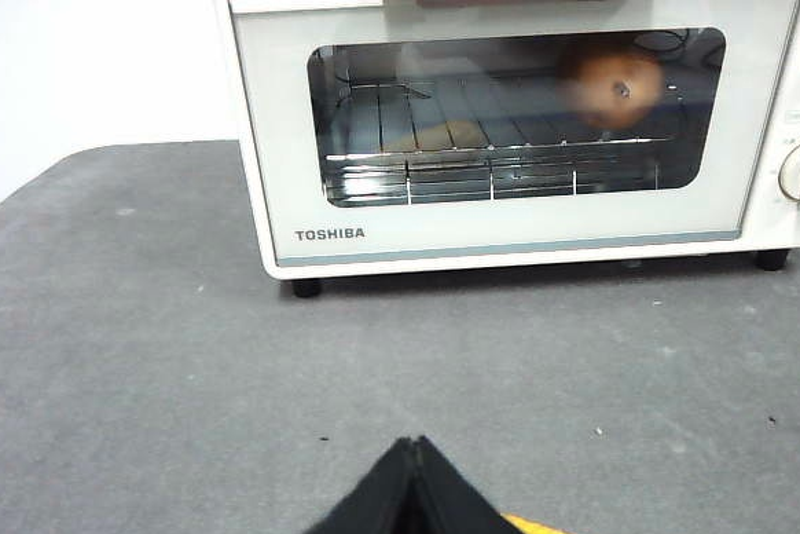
lateral and vertical fingertip move to the oven (cm; count right and up as positive): [8.7, 7.8]
the oven forward offset from the jaw tips along the approach axis (cm): 26.1
